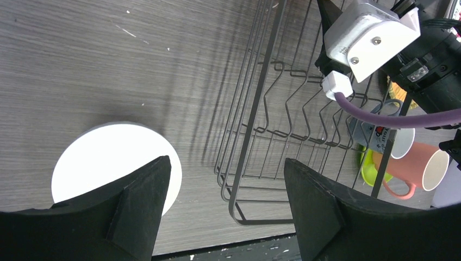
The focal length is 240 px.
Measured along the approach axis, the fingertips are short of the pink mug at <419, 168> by 0.129 m.
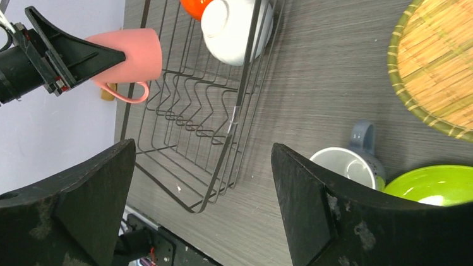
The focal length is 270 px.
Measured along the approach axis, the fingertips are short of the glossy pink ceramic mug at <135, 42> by 0.248 m.
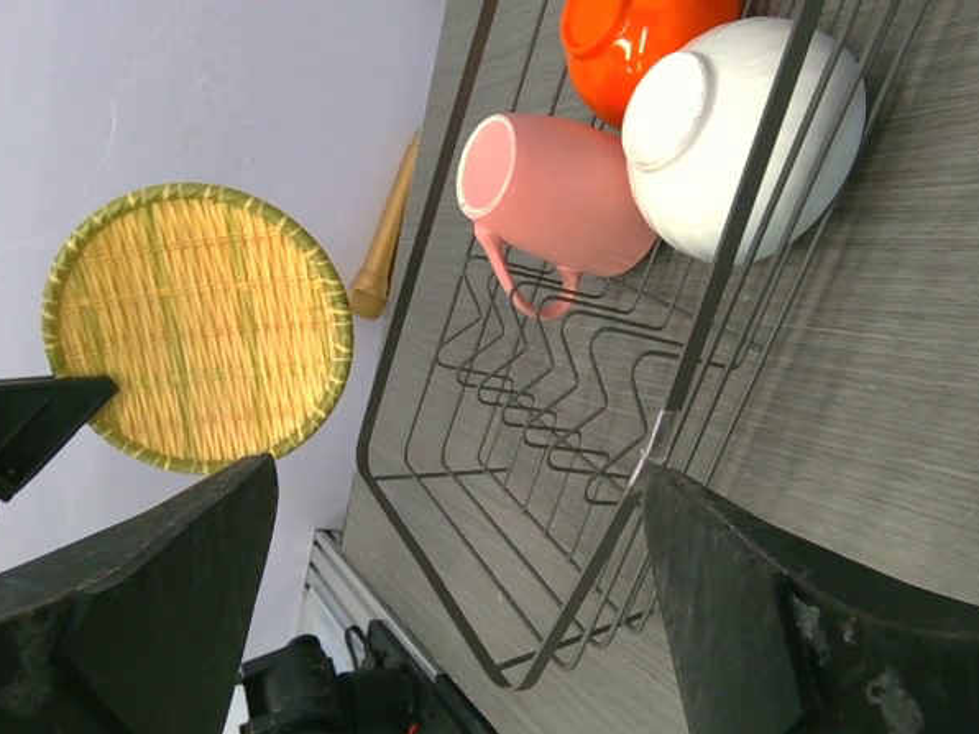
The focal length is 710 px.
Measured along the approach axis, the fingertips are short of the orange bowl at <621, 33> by 0.317 m.
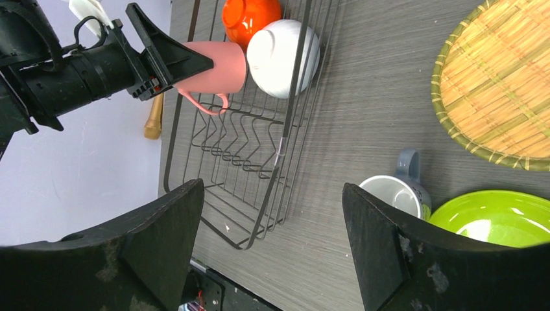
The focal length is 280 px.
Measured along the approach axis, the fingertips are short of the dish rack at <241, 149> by 0.272 m.
